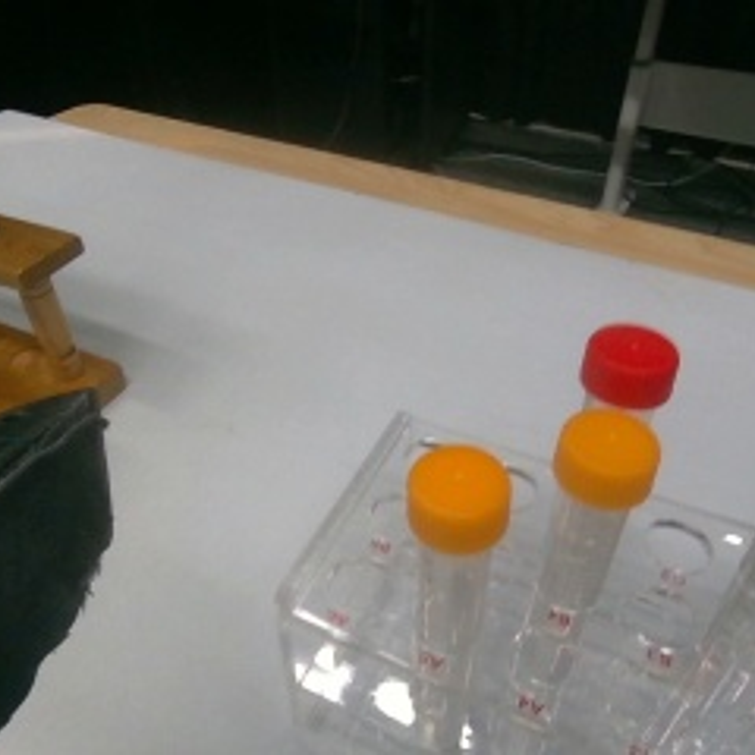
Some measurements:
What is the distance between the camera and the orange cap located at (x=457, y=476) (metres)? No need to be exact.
0.14 metres, roughly.
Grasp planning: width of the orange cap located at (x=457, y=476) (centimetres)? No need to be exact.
Close to 2 centimetres.
